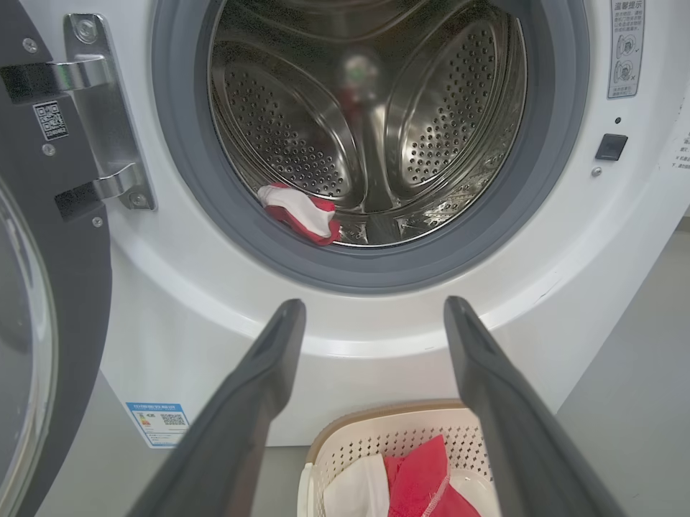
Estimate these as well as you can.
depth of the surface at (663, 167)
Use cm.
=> 26.4 cm from the camera.
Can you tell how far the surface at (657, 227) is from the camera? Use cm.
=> 29.8 cm.
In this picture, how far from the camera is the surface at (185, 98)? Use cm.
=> The depth is 25.4 cm.
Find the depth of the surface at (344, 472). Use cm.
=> It's roughly 44.4 cm from the lens.
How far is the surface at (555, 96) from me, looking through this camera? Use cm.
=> 25.1 cm or so.
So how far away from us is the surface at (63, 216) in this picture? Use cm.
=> 22.6 cm.
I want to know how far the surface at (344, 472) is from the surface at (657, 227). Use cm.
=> Best guess: 44.0 cm.
